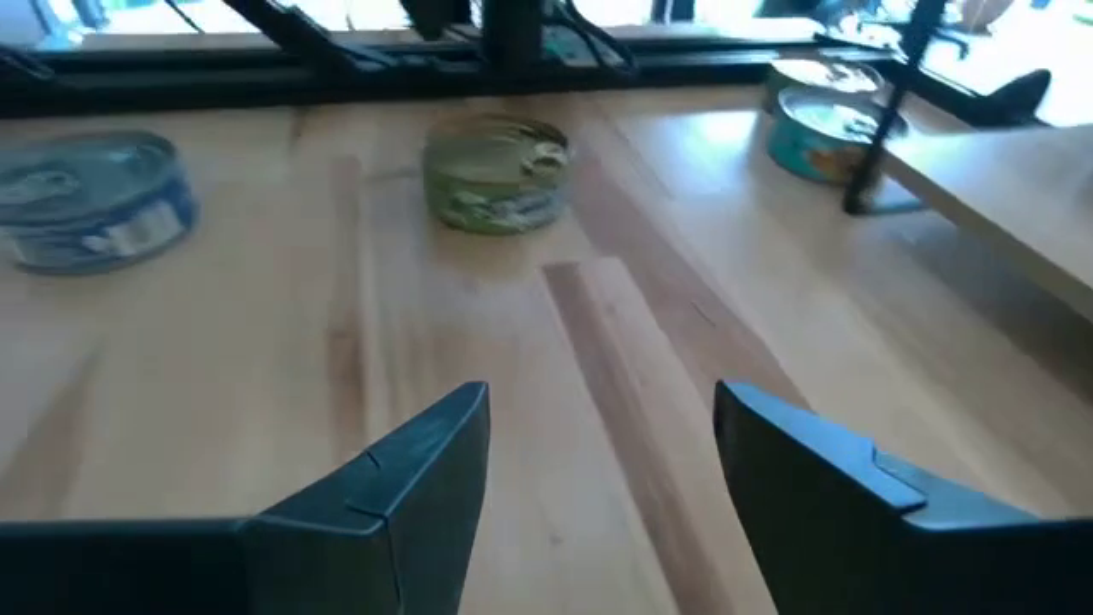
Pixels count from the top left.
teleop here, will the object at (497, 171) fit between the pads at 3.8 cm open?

No.

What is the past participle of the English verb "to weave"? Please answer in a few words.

It is "woven".

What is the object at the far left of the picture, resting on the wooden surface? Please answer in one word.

Can

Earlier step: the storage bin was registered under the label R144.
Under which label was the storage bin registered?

Label R144

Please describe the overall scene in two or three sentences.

A wooden work surface is viewed from behind two dark gripper fingers, with several short, round metal cans resting on it. The cans stand towards the left, the centre and the right of the far part of the surface. A black frame and some cables run along the far edge, with a bright area beyond.

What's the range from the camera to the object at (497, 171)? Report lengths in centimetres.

The depth at the object at (497, 171) is 29.7 cm.

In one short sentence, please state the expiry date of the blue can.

The expiry date of the blue can cannot be determined from this photo.

